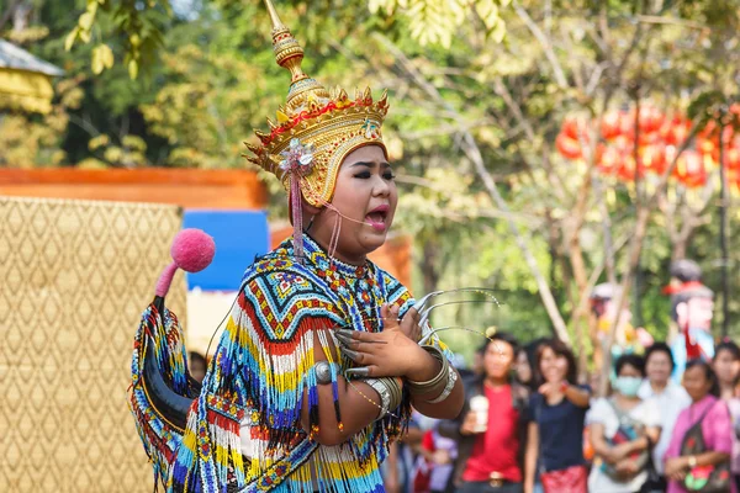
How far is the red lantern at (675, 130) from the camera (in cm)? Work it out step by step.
Endpoints: (677, 114), (677, 146)
True size ≈ 31.3 cm
Size in the image = 146 − 114 = 32 px
Focal length ≈ 1280 px
Distance from the camera = focal length × true size ÷ size in the image = 1280 × 31.3 ÷ 32 = 1252.0 cm
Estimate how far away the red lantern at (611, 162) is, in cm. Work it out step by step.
Endpoints: (609, 145), (609, 174)
True size ≈ 31.4 cm
Size in the image = 174 − 145 = 29 px
Distance from the camera = focal length × true size ÷ size in the image = 1280 × 31.4 ÷ 29 = 1385.9 cm
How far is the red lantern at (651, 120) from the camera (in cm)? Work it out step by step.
Endpoints: (639, 120), (664, 120)
True size ≈ 25.4 cm
Size in the image = 664 − 639 = 25 px
Distance from the camera = focal length × true size ÷ size in the image = 1280 × 25.4 ÷ 25 = 1300.5 cm
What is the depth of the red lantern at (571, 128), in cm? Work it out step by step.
Endpoints: (573, 117), (573, 139)
True size ≈ 21.9 cm
Size in the image = 139 − 117 = 22 px
Distance from the camera = focal length × true size ÷ size in the image = 1280 × 21.9 ÷ 22 = 1274.2 cm
